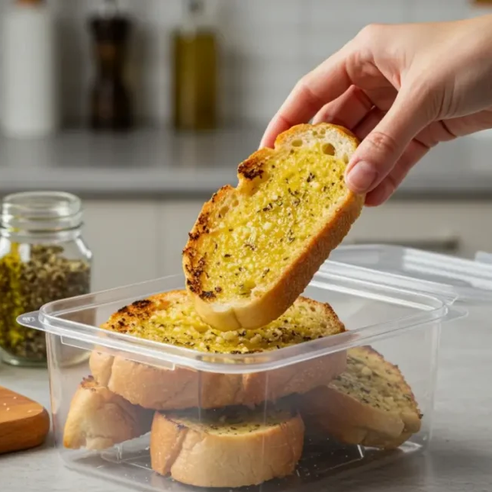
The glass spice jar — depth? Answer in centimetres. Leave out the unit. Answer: 97.1
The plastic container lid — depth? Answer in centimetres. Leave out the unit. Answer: 100.0
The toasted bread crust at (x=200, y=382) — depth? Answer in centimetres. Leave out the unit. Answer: 76.7
